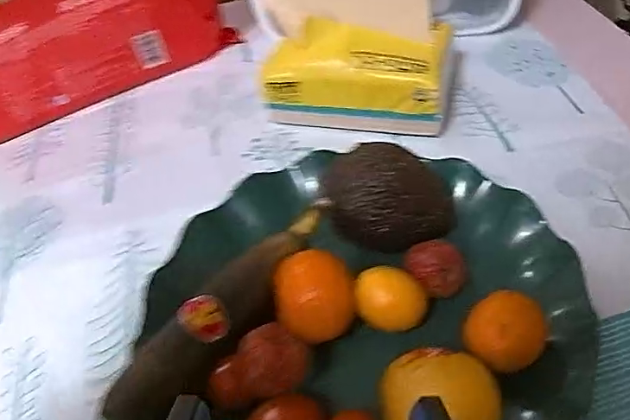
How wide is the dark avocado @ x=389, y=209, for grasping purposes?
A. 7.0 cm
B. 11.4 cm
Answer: A. 7.0 cm
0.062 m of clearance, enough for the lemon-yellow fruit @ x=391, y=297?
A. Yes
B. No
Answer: A. Yes
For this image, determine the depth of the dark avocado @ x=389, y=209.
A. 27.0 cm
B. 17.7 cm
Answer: A. 27.0 cm
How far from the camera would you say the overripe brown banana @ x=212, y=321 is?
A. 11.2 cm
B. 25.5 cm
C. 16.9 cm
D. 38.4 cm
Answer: B. 25.5 cm
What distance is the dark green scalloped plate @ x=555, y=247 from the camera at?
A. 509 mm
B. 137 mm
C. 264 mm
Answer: C. 264 mm
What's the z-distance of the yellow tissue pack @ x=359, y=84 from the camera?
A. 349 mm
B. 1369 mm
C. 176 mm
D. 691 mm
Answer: A. 349 mm
